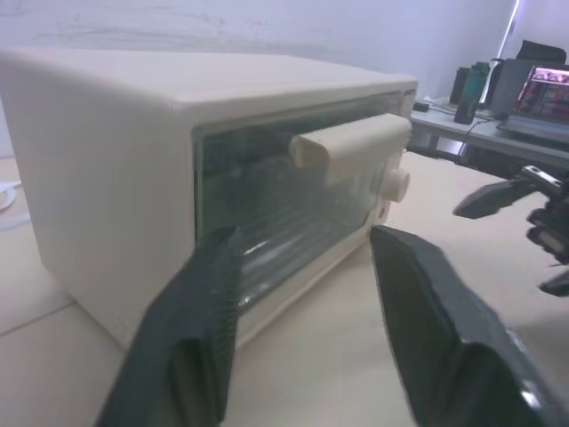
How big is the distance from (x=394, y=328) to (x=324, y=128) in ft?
0.526

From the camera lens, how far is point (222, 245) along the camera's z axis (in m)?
0.084

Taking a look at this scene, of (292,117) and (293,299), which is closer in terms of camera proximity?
(292,117)

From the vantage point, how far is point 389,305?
8.3cm

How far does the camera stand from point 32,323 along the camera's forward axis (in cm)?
25.7

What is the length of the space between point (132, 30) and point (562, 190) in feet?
2.049

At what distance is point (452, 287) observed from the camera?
6.8 cm

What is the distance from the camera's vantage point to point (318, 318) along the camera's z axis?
0.290m

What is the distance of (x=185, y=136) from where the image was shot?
13.2cm

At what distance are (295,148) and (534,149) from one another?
1.093 m

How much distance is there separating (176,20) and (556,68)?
113.3 cm

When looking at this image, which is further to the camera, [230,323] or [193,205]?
[193,205]

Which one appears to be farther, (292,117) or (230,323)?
(292,117)

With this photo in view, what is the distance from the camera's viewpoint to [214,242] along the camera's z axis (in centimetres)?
8.6

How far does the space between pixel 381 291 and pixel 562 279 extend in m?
0.260

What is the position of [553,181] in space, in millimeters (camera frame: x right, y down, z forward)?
(208, -26, 268)

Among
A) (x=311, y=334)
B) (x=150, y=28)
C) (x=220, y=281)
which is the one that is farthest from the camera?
(x=150, y=28)

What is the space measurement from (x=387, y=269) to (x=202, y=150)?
8.9 centimetres

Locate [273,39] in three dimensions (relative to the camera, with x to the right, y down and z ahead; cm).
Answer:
(-2.5, -39.6, 78.6)

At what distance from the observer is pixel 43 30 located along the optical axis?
48.9 cm

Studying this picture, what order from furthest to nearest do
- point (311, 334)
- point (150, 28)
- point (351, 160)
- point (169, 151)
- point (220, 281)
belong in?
1. point (150, 28)
2. point (311, 334)
3. point (351, 160)
4. point (169, 151)
5. point (220, 281)

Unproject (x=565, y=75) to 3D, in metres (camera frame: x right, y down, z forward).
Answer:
(0.856, -0.426, 1.053)

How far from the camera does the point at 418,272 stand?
0.072m
